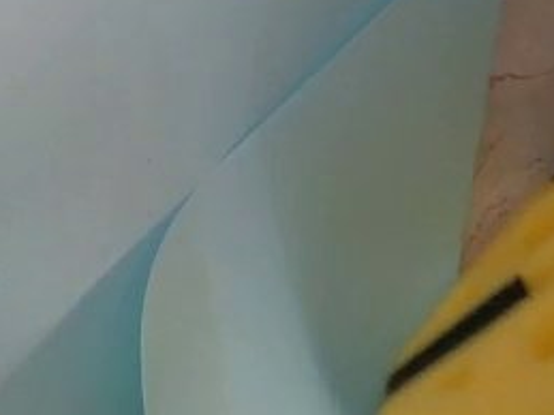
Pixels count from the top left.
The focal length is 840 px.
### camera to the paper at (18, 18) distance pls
3.4 inches

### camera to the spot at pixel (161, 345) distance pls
3.7 inches

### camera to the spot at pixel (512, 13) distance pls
4.6 inches

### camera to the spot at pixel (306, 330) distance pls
4.1 inches

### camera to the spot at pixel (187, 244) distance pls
3.8 inches

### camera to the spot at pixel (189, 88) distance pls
3.8 inches

